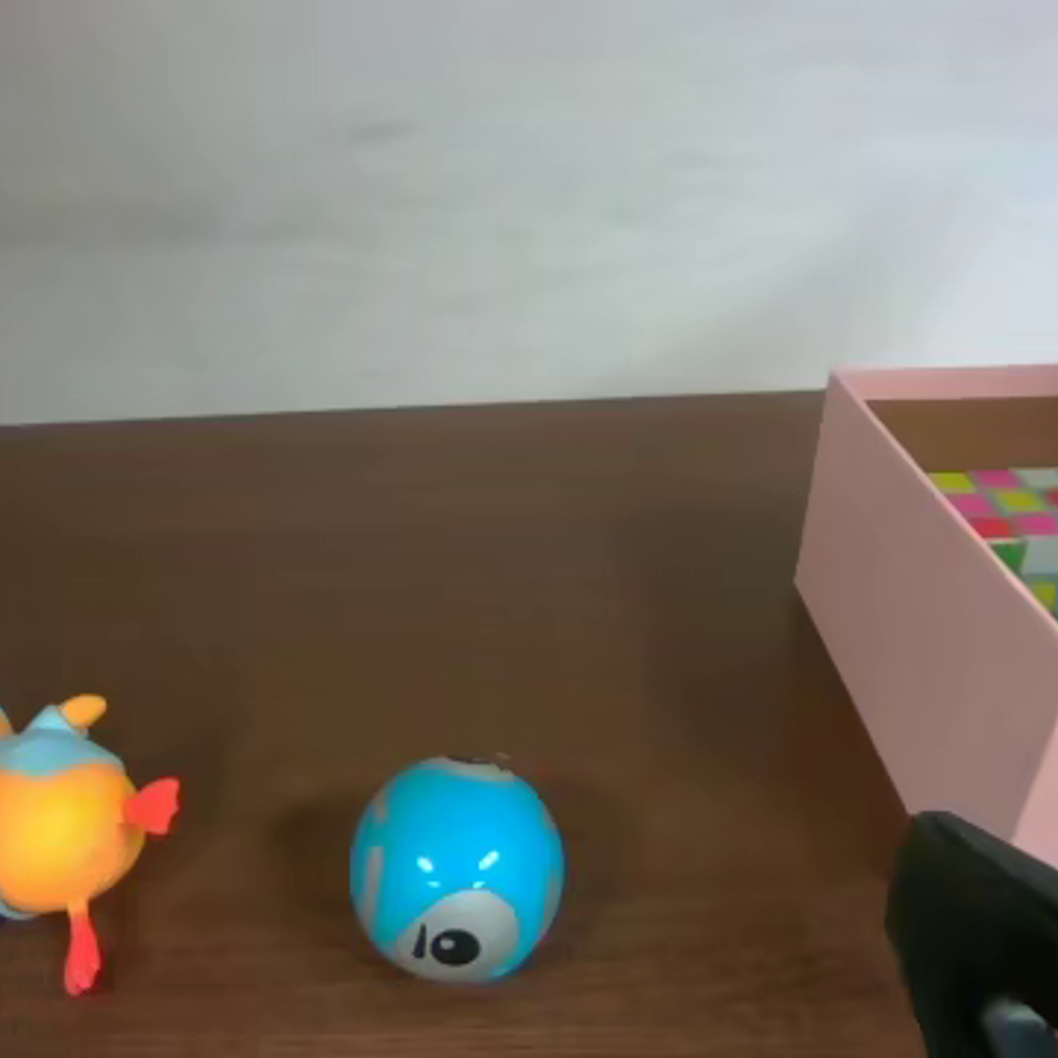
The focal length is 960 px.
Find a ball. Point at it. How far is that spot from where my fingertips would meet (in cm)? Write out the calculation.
Where the fingertips would meet: at (438, 869), depth ≈ 9.5 cm
Ball: at (459, 839), depth ≈ 24.4 cm
Forward = object depth − fingertip depth = 24.4 − 9.5 = 14.9 cm
Right of the fingertips ≈ 0.4 cm
Down from the fingertips ≈ 4.5 cm
Distance = √(forward² + right² + down²) = √(14.9² + 0.4² + 4.5²) = 15.6 cm
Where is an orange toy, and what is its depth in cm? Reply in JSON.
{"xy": [36, 792], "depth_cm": 27.3}
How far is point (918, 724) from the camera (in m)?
0.307
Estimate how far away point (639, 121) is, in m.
0.536
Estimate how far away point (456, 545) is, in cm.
47.6
